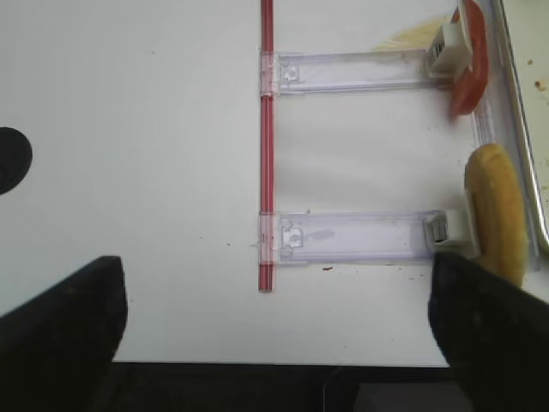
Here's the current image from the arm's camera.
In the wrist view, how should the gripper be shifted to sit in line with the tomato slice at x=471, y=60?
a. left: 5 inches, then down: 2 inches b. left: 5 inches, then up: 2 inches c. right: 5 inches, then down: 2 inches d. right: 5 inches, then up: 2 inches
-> d
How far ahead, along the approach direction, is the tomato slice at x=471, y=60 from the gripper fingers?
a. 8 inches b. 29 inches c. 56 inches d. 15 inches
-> a
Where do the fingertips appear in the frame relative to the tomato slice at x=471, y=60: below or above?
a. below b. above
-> a
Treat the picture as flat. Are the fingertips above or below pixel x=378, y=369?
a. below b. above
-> b
